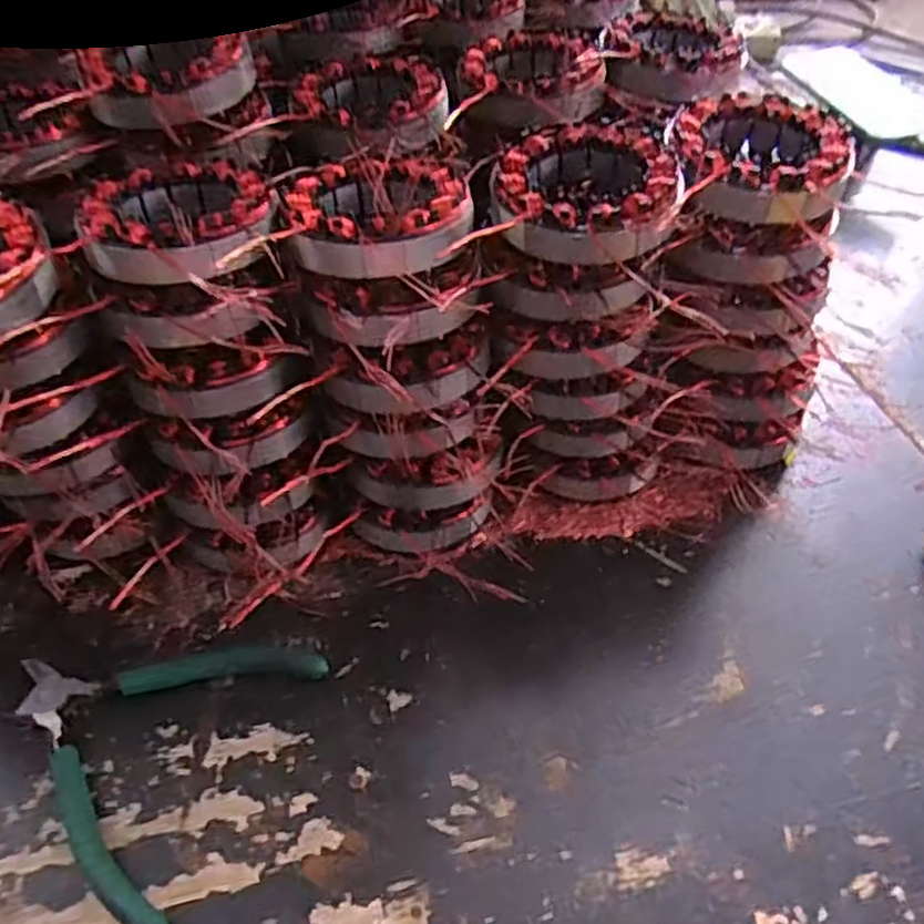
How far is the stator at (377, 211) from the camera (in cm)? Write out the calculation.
Edges: (280, 215), (473, 210)
True span ~ 9.0 cm
Span in pixels = sqrt((473 - 280)**2 + (215 - 210)**2) = 193 px
Focal length ~ 810 px
Distance from the camera = focal length * true span / span in pixels = 810 * 9.0 / 193 = 37.8 cm
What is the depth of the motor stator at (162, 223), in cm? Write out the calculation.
Edges: (75, 230), (274, 204)
True span ~ 9.0 cm
Span in pixels = sqrt((274 - 75)**2 + (230 - 204)**2) = 201 px
Distance from the camera = focal length * true span / span in pixels = 810 * 9.0 / 201 = 36.3 cm
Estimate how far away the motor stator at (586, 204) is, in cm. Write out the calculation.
Edges: (490, 190), (684, 190)
True span ~ 9.2 cm
Span in pixels = 684 - 490 = 194 px
Distance from the camera = focal length * true span / span in pixels = 810 * 9.2 / 194 = 38.4 cm
